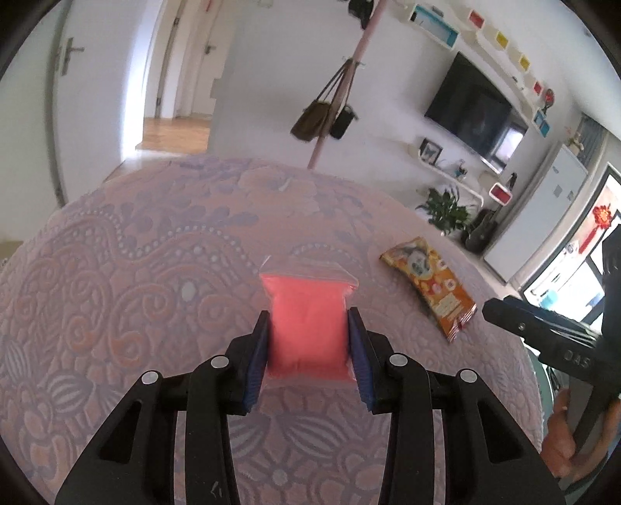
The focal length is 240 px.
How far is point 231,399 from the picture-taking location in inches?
2.43

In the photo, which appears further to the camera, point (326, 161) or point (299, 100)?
point (326, 161)

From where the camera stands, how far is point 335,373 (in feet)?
0.317

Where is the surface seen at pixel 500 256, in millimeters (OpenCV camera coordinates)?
(2073, -4, 2002)

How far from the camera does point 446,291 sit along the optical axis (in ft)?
0.680

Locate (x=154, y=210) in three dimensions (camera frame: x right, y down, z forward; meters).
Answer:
(-0.130, -0.039, 0.167)

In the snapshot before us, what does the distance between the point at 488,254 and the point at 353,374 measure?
109.44 inches

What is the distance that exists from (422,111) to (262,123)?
3.626ft

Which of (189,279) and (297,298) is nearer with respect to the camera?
(297,298)

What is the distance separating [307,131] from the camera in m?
1.138

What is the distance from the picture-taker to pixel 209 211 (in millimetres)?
187

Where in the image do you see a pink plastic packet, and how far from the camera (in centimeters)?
(307, 319), 10.5 centimeters

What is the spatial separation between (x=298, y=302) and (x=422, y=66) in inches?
69.04

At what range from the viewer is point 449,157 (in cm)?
157.0

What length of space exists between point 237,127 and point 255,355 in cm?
159.8

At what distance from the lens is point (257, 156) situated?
1.499m

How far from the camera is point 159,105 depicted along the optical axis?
2005mm
